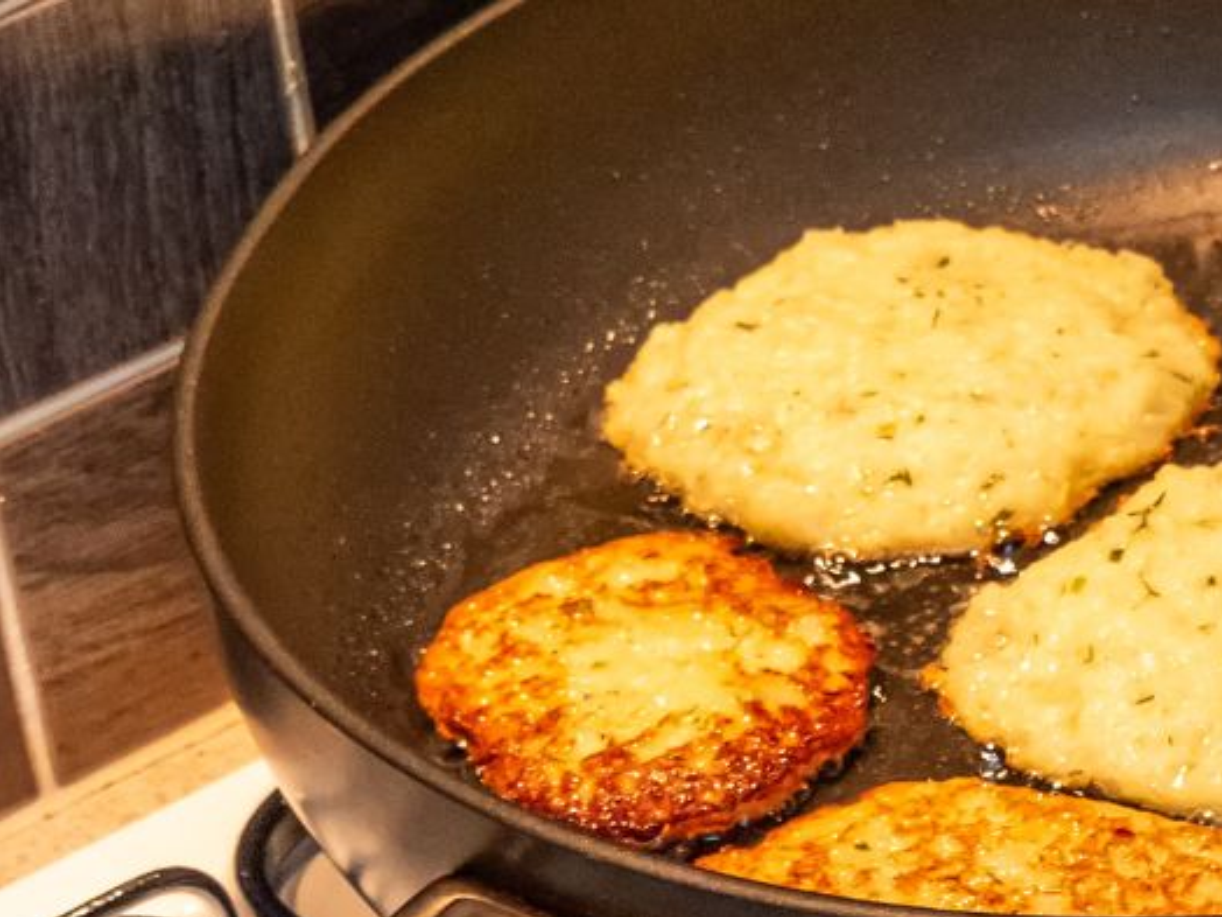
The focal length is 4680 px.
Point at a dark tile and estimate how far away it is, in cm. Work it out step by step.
Location: (106, 577)
Edges: (87, 407), (127, 747)
Size in pixels = √((127 − 87)² + (747 − 407)²) = 342 px
Real size ≈ 5.1 cm
Distance = focal length × real size / size in pixels = 4680 × 5.1 / 342 = 69.8 cm
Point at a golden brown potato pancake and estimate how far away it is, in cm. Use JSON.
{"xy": [1010, 852], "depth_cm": 63.3}
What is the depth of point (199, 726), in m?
0.726
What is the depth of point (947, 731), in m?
0.670
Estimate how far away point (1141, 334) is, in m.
0.713
